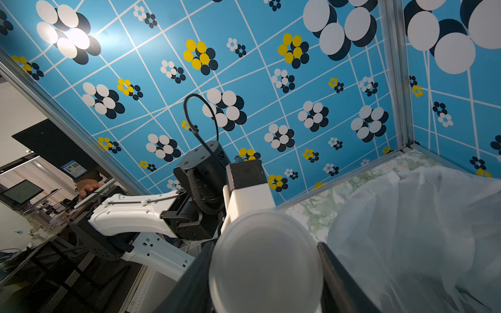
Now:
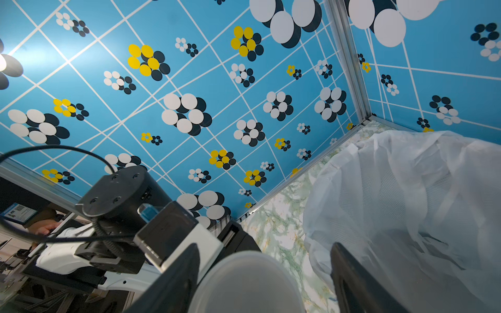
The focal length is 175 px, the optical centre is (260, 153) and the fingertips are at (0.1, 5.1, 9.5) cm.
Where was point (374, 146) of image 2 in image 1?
[419, 180]
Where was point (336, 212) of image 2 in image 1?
[363, 240]
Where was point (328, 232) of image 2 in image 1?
[352, 259]
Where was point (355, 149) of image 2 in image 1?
[396, 178]
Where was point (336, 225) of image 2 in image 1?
[360, 253]
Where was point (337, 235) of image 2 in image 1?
[359, 264]
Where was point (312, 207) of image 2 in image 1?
[340, 229]
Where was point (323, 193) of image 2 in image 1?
[354, 218]
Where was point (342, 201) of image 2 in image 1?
[371, 230]
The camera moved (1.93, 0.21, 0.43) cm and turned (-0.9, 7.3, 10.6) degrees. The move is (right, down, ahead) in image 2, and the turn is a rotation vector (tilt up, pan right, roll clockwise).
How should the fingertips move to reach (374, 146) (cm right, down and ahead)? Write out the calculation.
Same point in image 1: (419, 180)
Lens distortion: small
With the camera's turn undone = (419, 180) rotated by (0.9, -7.3, -10.6) degrees = (384, 150)
Shift in x = 384 − 374 = 10 px
Pixels from centre = 384 − 260 = 124 px
Depth = (focal length × move right − pixels from centre × move ahead) / shift = (175 × 1.93 − 124 × 0.43) / 10 = (337.75 − 53.32) / 10 = 284.43 / 10 = 28.4 cm
Right of the camera ≈ 18.4 cm
Down from the camera ≈ -1.0 cm
From the fingertips = (right, down, depth) − fingertips = (18.4, -1.0, 28.4) − (0.1, 5.1, 9.5) = (18.3, -6.1, 18.9) cm
If I closed now, would that point be between the fingertips? no
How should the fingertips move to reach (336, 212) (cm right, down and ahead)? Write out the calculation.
Same point in image 1: (363, 240)
Lens distortion: small, but non-square pixels can throw off triangulation
Depth ≈ 30.1 cm
Right of the camera ≈ 13.1 cm
Down from the camera ≈ 9.5 cm
From the fingertips = (right, down, depth) − fingertips = (13.1, 9.5, 30.1) − (0.1, 5.1, 9.5) = (13.0, 4.4, 20.6) cm
If I closed now, would that point be between the fingertips? no
